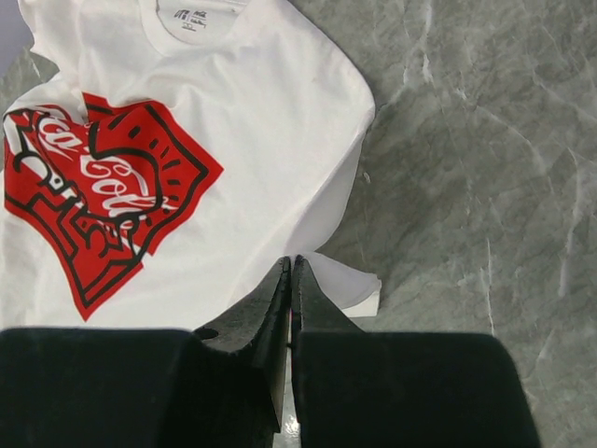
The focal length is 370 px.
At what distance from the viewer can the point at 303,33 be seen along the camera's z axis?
31.3 cm

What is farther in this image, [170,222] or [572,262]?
[170,222]

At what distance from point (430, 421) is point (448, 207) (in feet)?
0.85

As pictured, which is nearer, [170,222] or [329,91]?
[329,91]

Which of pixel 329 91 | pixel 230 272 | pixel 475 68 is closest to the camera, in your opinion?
pixel 475 68

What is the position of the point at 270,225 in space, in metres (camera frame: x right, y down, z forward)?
(-0.030, 0.003, 0.308)

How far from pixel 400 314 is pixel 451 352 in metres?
0.26

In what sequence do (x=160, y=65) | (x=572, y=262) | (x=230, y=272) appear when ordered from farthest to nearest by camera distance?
(x=160, y=65)
(x=230, y=272)
(x=572, y=262)

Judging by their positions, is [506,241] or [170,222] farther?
[170,222]

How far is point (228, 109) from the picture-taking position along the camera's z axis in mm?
321

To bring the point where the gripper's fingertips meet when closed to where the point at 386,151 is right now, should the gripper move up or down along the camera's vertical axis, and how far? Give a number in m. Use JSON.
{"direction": "up", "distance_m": 0.074}

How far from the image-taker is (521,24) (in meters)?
0.25

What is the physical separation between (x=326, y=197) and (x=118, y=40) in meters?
0.28

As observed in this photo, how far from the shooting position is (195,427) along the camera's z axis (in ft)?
0.12

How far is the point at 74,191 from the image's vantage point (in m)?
0.38

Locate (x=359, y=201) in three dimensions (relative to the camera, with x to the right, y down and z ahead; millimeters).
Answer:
(44, -17, 298)

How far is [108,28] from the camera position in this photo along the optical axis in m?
0.38

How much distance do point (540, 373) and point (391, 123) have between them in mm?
206

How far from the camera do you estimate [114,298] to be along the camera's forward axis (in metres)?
0.37

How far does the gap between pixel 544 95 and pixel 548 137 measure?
29 millimetres

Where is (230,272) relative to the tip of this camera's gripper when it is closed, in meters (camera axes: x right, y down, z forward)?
(-0.059, 0.024, 0.166)

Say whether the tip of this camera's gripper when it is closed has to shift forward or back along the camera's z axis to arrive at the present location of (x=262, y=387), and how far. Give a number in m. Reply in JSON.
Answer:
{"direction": "back", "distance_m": 0.089}

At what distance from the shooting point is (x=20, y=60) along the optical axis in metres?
0.50

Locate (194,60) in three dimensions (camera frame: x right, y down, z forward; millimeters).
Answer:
(-101, -147, 332)

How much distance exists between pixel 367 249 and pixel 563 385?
0.518 feet

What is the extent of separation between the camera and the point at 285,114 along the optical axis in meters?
0.30

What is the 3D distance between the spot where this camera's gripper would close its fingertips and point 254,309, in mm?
57
